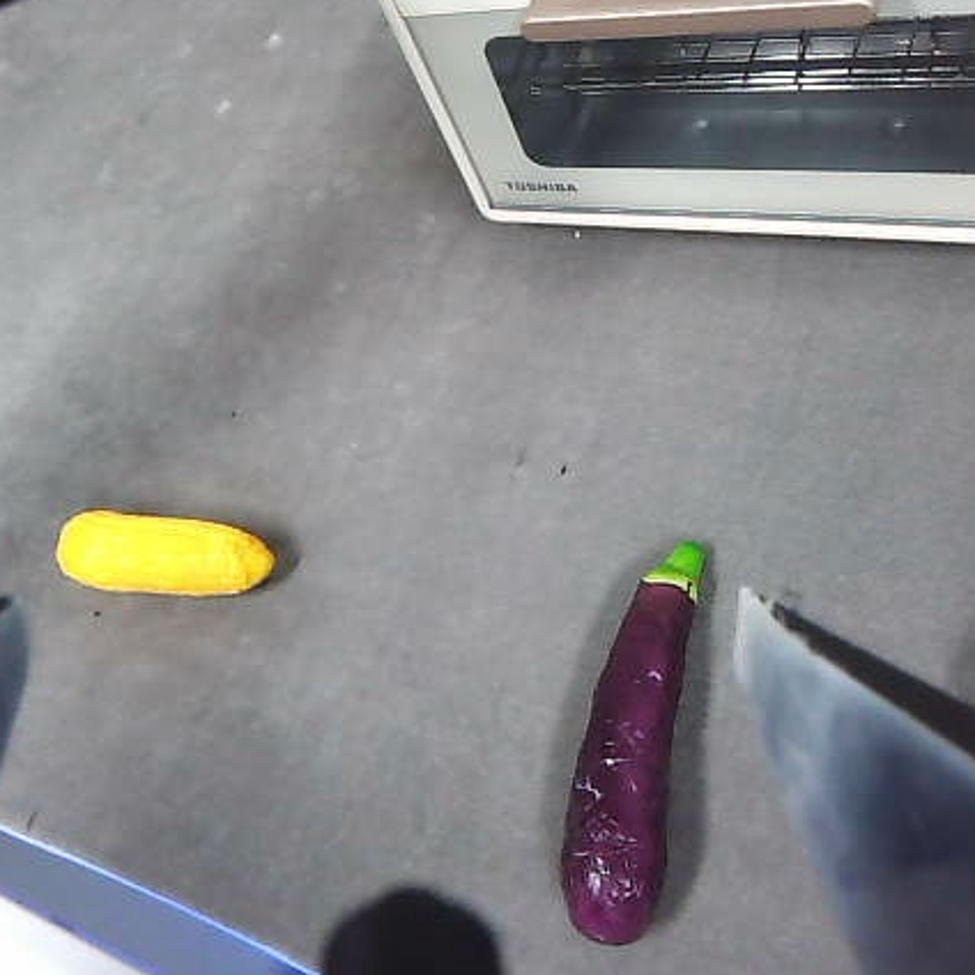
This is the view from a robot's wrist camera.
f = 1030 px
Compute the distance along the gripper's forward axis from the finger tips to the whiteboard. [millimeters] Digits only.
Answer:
Whiteboard not found.
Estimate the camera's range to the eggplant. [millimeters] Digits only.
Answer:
414
